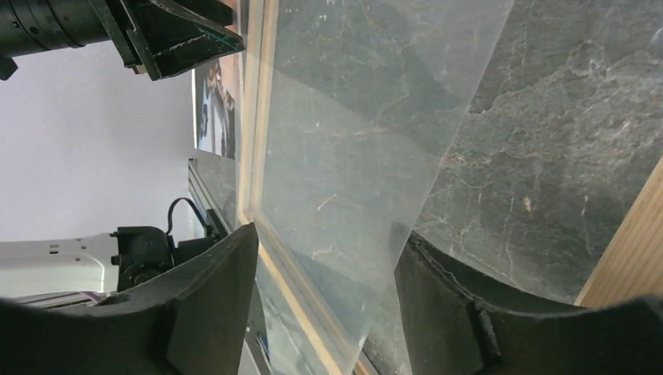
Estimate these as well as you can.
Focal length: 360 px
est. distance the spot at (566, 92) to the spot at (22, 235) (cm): 88.6
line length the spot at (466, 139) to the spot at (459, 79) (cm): 2.7
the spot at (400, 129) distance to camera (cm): 19.6
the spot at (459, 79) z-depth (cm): 16.0
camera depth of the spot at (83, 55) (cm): 62.2
